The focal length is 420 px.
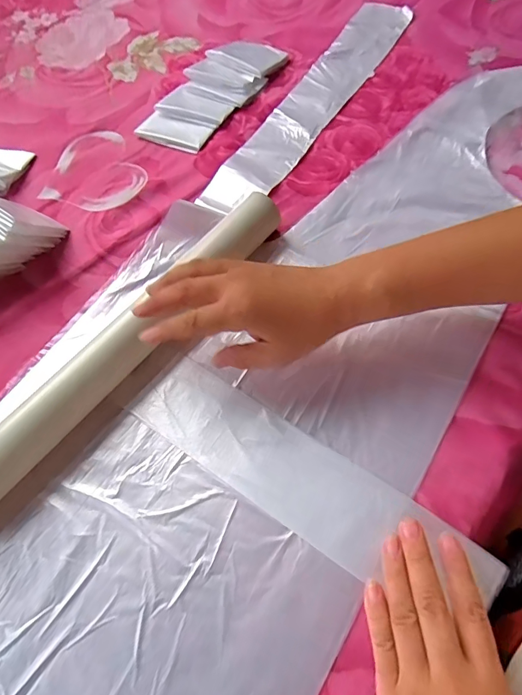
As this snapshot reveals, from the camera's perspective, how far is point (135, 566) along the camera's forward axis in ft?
0.911

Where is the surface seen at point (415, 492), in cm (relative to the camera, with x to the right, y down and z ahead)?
(10.6, 10.0, 28.7)

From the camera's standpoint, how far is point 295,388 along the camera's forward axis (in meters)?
0.330

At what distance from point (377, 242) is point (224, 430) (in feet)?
0.725

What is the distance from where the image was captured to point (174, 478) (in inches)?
11.90

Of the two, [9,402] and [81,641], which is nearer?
[81,641]

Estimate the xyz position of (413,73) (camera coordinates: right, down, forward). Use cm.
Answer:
(17.6, -31.8, 48.8)

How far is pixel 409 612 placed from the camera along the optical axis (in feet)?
0.763

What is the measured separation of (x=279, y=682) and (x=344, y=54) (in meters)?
0.625

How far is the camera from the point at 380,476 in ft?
0.963

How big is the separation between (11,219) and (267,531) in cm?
34.0

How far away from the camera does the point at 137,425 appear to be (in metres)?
0.322

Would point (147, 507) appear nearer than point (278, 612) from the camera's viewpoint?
No

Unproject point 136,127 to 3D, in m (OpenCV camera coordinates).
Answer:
(-0.142, -0.250, 0.475)

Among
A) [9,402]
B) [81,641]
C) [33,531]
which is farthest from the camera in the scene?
[9,402]

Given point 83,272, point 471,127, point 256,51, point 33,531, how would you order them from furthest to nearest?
point 256,51
point 471,127
point 83,272
point 33,531

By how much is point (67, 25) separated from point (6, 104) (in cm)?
17.4

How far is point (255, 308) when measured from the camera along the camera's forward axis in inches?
10.63

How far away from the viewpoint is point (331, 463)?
300 mm

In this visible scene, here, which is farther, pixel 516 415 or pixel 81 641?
pixel 516 415

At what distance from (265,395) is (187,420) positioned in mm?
64

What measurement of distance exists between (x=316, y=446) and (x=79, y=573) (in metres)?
0.182

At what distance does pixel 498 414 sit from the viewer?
1.020 feet
